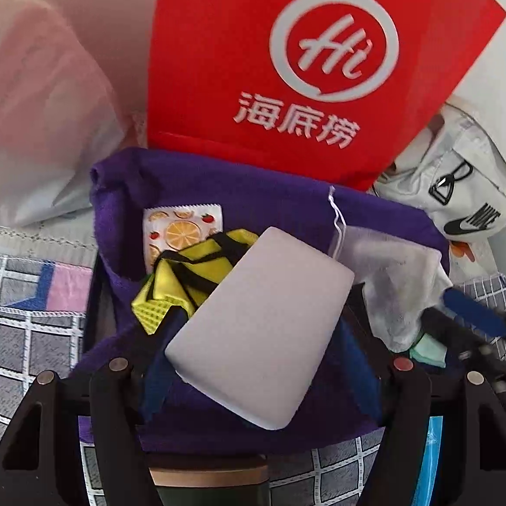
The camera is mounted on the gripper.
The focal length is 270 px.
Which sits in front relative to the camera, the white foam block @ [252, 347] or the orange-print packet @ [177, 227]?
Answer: The white foam block
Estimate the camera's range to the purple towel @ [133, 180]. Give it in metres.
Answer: 0.179 metres
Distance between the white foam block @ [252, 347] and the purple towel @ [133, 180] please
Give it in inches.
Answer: 6.0 inches
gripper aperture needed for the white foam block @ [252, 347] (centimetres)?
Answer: 4.8 centimetres
